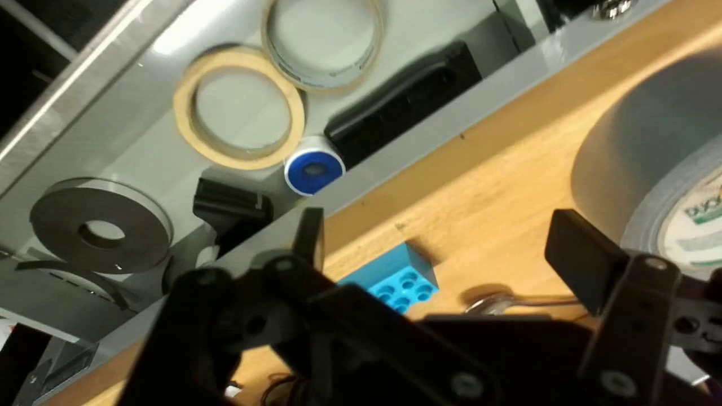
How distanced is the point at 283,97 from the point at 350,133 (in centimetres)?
6.8

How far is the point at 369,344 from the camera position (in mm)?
79

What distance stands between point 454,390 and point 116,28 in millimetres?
277

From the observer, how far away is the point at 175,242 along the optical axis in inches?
18.35

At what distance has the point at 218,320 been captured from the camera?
0.319 feet

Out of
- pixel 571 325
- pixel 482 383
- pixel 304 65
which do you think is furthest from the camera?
pixel 304 65

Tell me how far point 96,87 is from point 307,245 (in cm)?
22.8

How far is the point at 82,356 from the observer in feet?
1.487

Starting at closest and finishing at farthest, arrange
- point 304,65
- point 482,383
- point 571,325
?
point 482,383, point 571,325, point 304,65

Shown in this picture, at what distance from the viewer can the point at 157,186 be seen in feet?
1.375

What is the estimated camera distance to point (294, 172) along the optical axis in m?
0.400

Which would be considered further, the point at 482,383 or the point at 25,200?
the point at 25,200

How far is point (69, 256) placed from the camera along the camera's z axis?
455 mm

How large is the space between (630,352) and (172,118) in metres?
0.387

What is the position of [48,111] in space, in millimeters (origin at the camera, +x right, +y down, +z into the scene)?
(-208, -62, 274)

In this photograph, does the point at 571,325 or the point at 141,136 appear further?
the point at 141,136

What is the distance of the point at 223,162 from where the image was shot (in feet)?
1.296

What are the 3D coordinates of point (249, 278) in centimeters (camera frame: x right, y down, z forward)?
(-3.2, 2.1, 11.6)

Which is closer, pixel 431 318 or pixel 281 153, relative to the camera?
pixel 431 318

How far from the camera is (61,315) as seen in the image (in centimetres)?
46.2

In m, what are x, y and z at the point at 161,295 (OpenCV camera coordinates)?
(-0.251, 0.113, 0.516)

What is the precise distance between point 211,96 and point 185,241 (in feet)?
0.598

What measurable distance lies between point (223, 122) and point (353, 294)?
0.330 meters
